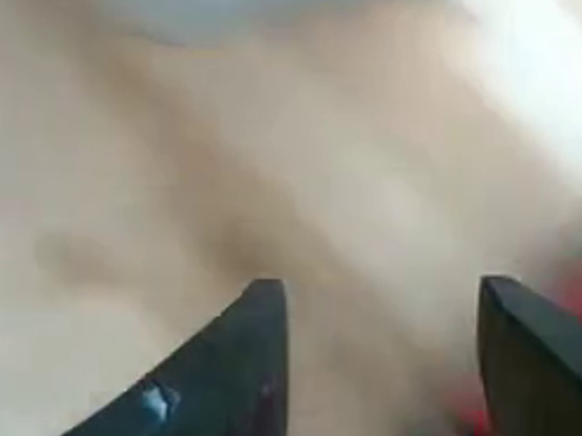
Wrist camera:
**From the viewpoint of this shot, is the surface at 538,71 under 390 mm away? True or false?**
True.

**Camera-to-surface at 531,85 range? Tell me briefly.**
Roughly 253 mm from the viewpoint.

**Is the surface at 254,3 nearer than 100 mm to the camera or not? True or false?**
False.

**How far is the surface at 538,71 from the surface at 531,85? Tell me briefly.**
Looks like 6 mm.

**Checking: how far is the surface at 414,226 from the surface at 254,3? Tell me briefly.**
Close to 87 mm.

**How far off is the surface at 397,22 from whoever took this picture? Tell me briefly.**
Around 258 mm.

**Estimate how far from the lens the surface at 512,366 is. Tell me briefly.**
98 mm or so.

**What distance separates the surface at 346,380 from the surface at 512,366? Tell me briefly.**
About 127 mm apart.

